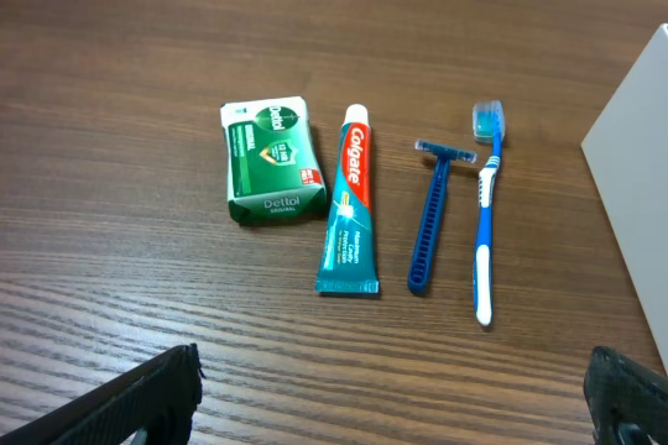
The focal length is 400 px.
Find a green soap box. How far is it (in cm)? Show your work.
Location: (275, 178)
Edges: (227, 164), (314, 155)
Size in the image = √((314 - 227)² + (164 - 155)²) = 87 px
Physical size ≈ 5.2 cm
Distance from the camera = focal length · physical size / size in the image = 400 · 5.2 / 87 = 23.9 cm
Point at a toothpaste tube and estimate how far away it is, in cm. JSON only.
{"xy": [346, 276], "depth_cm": 22.4}
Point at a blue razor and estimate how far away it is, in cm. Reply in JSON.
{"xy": [448, 153], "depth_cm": 28.4}
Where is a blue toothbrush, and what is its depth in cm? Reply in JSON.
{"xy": [486, 113], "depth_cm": 32.1}
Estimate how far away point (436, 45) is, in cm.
39.3
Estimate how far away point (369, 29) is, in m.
0.396
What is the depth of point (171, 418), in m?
0.084
